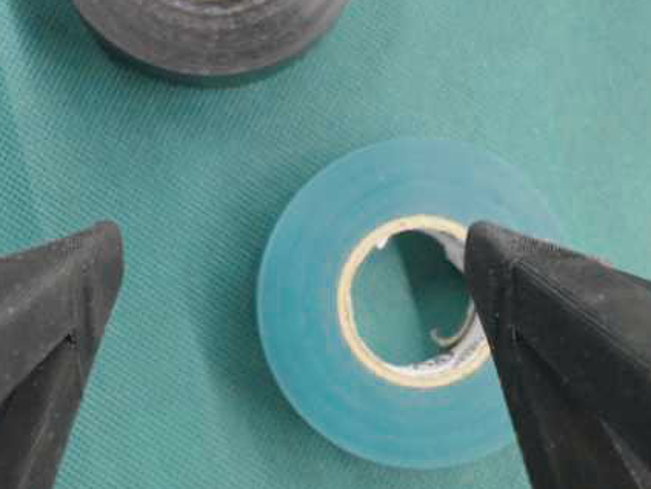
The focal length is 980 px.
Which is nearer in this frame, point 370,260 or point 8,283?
point 8,283

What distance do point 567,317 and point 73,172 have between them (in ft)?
0.447

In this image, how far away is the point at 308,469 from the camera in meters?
0.227

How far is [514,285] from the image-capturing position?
0.137m

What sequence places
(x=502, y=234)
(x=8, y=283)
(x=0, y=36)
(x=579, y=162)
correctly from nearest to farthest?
(x=8, y=283)
(x=502, y=234)
(x=0, y=36)
(x=579, y=162)

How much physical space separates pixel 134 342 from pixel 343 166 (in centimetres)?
6.2

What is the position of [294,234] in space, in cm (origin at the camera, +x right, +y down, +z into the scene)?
(-0.7, -0.2, 21.1)

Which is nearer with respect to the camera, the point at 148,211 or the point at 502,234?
the point at 502,234

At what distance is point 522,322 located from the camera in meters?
0.135

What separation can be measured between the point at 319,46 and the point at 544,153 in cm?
5.9

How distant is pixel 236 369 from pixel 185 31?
0.253 ft

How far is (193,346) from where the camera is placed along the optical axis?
0.223 metres

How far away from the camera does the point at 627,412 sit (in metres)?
0.098

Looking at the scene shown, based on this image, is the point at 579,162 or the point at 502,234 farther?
the point at 579,162

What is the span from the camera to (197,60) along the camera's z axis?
205 millimetres

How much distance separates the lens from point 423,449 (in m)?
0.213

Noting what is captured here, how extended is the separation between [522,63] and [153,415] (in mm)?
120

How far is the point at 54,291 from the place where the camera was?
135 mm

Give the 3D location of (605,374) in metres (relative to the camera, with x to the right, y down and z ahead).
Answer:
(0.029, 0.013, 0.103)

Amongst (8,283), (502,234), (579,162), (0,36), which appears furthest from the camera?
(579,162)

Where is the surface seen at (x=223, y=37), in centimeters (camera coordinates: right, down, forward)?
(-2.2, -4.4, 20.6)

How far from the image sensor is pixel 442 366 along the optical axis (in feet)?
0.722

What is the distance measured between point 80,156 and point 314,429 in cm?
8.0
